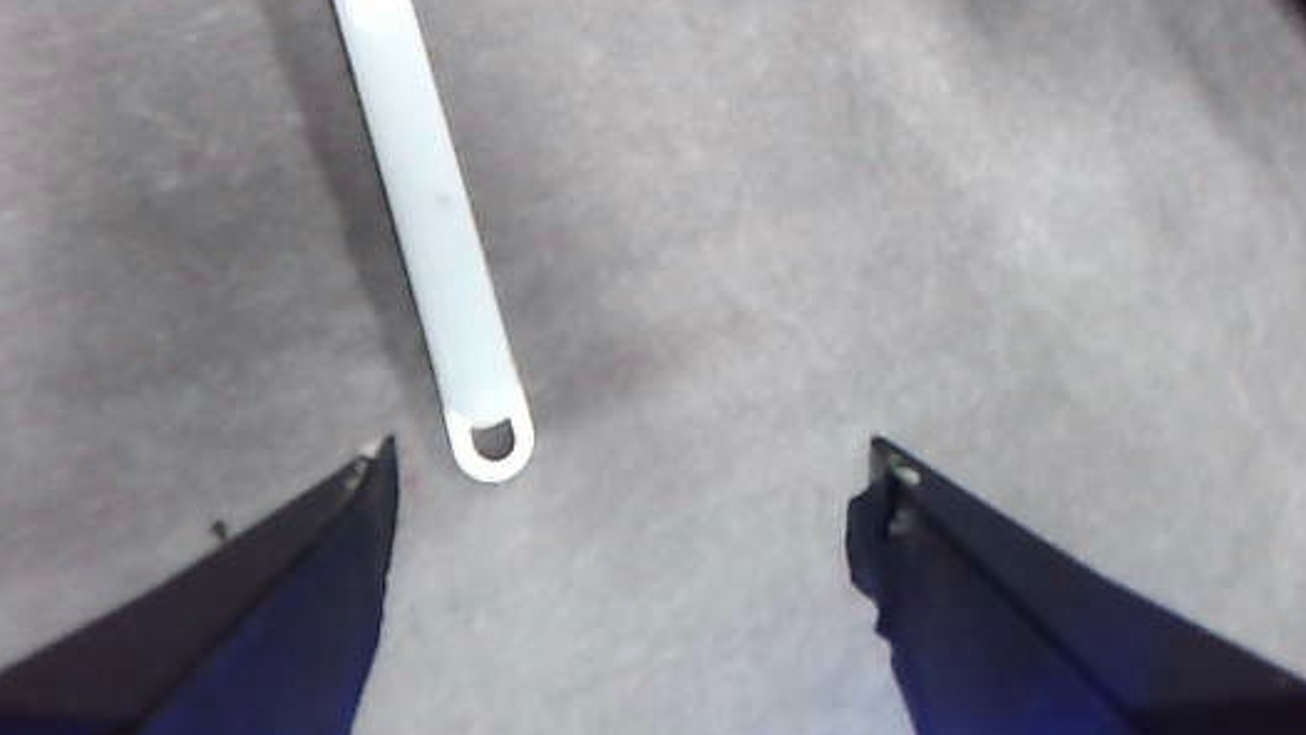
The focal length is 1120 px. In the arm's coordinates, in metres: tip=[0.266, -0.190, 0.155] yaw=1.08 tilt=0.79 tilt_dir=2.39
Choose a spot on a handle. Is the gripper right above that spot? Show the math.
Handle: pixel (445, 261)
Going straight down, the gripper lands at: (478, 604)
Gap right in the picture: about -0.015 m
Gap up in the picture: about 0.076 m
Picture right, in the arm's axes = (cos(yaw), sin(yaw)) = (cos(1.08), sin(1.08)) = (0.471, 0.882)
Picture up, in the arm's axes = (-sin(yaw), cos(yaw)) = (-0.882, 0.471)
Move = gap right * picture right + gap up * picture up = -0.015 * (0.471, 0.882) + 0.076 * (-0.882, 0.471) = (-0.074, 0.023) m
New position = tip + move = (0.266, -0.190) + (-0.074, 0.023) = (0.192, -0.167) m
Length of the move = sqrt((-0.074)^2 + 0.023^2) = 0.077 m
Lined up (within 0.02 m)? 0.077 >= 0.02, so no
